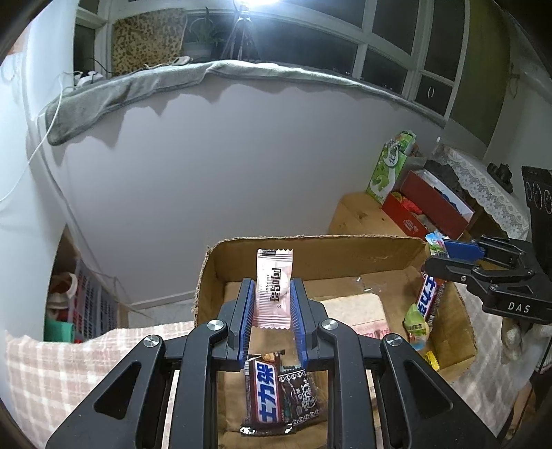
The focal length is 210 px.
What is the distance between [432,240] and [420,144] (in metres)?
0.944

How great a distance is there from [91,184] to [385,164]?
0.975 meters

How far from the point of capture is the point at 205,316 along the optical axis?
14.5 cm

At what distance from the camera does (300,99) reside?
469mm

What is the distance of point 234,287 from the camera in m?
0.213

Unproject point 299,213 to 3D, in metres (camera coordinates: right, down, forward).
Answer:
(0.100, -0.058, 0.777)

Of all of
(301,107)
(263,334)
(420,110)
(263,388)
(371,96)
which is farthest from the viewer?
(420,110)

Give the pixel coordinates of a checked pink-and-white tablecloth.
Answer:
[69,373]

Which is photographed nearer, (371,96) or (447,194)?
(371,96)

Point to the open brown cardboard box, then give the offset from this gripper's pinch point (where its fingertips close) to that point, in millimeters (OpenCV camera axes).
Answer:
[311, 249], offset (38, -16, 72)

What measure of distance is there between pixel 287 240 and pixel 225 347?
0.131 metres

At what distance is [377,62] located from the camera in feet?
3.656

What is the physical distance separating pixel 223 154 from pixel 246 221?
25.3 centimetres

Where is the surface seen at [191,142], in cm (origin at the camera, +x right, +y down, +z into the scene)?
(-18.7, -20.5, 44.2)

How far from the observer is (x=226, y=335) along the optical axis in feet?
0.250

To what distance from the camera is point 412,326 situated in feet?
0.573

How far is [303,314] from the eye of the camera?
0.088 meters

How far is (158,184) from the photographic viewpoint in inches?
18.72

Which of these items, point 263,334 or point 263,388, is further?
point 263,334
